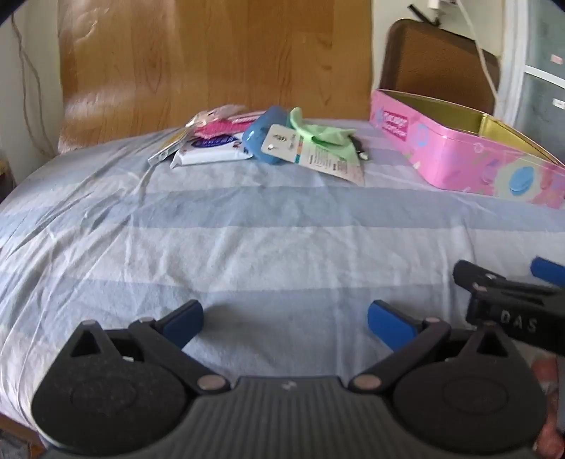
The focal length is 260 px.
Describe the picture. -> A black gripper faces a cloth-covered table with a small pile of assorted items and an open box at the back, while part of another gripper shows on the right.
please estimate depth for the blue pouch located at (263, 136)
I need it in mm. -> 251mm
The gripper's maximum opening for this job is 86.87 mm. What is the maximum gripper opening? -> The maximum gripper opening is 86.87 mm.
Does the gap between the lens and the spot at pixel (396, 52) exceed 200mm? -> yes
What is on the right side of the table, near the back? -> It is an open pink box with a patterned outside.
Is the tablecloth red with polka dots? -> No, the cloth has grey and white stripes.
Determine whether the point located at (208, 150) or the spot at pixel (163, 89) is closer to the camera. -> the point located at (208, 150)
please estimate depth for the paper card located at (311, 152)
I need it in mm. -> 265mm
